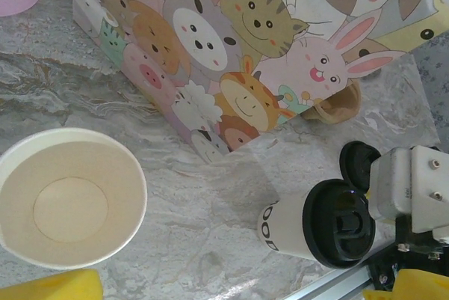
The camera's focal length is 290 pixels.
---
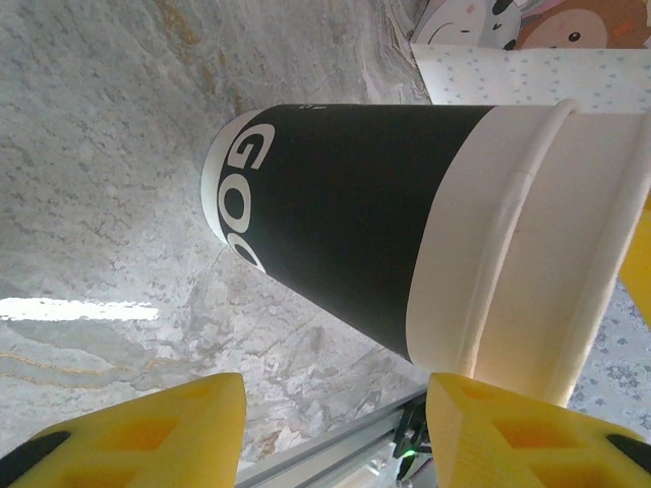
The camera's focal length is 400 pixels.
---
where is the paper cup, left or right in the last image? right
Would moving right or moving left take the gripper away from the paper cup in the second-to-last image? right
